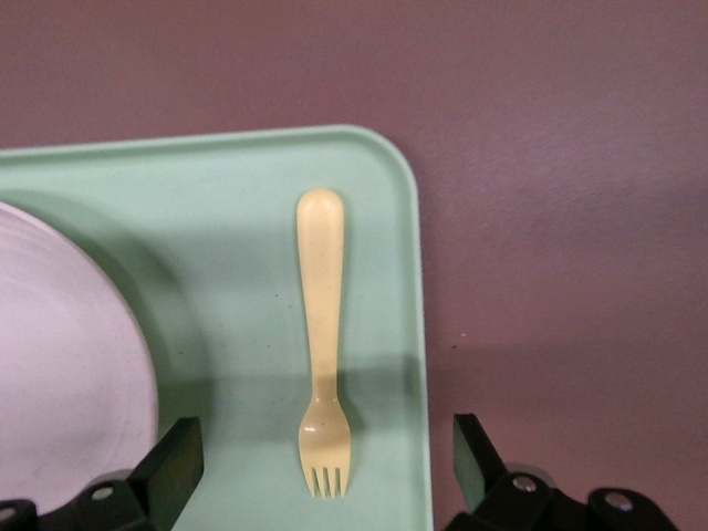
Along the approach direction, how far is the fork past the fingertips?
Approx. 4.7 centimetres.
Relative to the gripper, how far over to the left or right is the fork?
Roughly 0.6 centimetres to the left for the fork.
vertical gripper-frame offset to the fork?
That's 1.7 centimetres up, gripper frame.
